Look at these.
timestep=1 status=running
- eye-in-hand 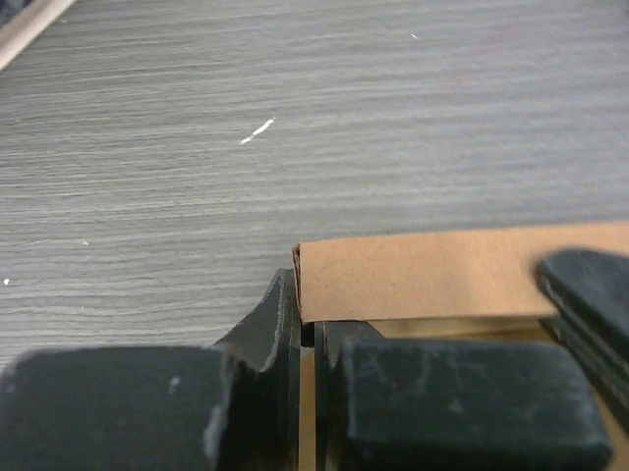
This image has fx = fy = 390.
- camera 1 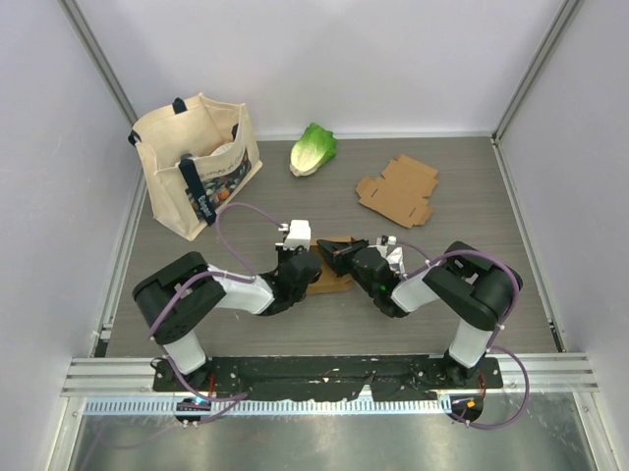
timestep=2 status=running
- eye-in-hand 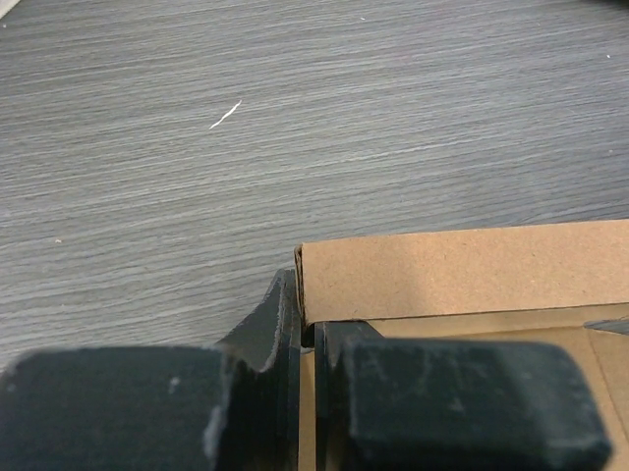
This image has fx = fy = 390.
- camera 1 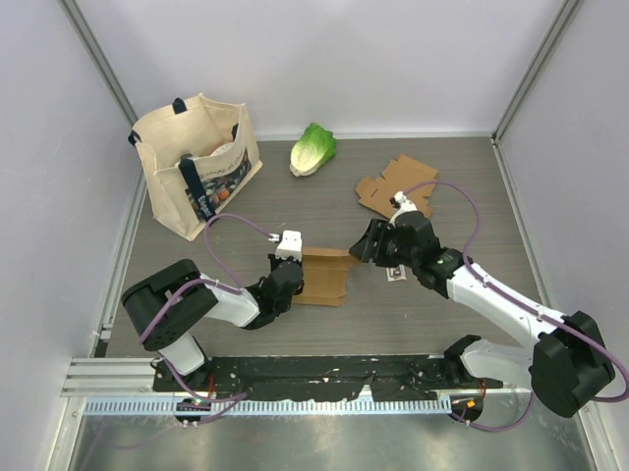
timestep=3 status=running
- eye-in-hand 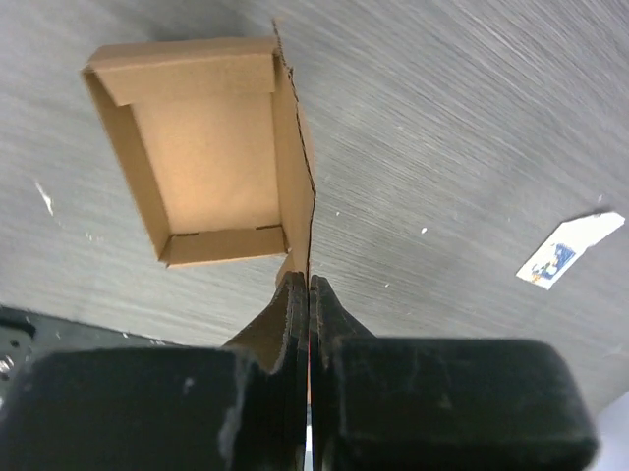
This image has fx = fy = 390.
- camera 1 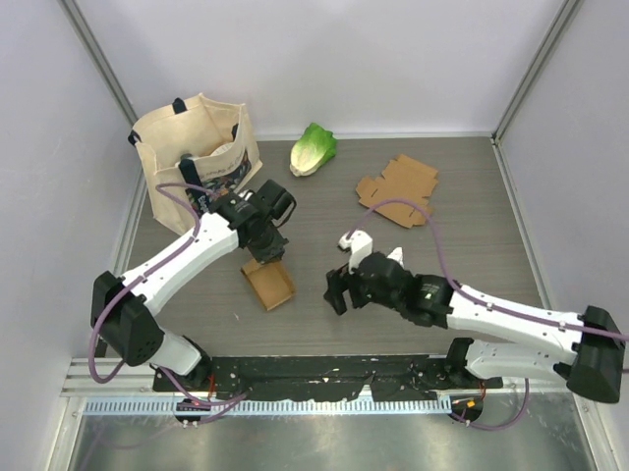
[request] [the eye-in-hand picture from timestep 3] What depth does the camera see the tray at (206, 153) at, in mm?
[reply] Approx. 232 millimeters.
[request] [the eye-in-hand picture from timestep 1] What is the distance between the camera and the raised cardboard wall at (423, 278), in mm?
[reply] Approx. 103 millimeters.
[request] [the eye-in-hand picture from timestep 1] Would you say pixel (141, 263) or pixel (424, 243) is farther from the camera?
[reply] Pixel (141, 263).
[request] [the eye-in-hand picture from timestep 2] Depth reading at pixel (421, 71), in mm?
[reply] Approx. 233 millimeters.
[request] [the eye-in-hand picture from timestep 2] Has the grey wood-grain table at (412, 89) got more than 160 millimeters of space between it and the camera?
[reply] Yes.
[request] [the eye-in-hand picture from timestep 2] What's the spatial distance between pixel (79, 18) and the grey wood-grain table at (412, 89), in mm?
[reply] Approx. 226 millimeters.
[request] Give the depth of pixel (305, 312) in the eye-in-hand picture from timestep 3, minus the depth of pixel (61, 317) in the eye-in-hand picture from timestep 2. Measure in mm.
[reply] -80 millimeters.
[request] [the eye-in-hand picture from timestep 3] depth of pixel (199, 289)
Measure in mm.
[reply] Approx. 313 millimeters.
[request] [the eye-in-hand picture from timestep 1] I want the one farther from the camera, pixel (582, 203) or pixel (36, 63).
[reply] Pixel (36, 63).
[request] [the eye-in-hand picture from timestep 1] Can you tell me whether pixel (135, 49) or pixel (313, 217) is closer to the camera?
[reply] Pixel (313, 217).
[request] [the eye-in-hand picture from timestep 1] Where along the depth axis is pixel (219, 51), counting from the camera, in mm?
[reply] Approx. 244 millimeters.
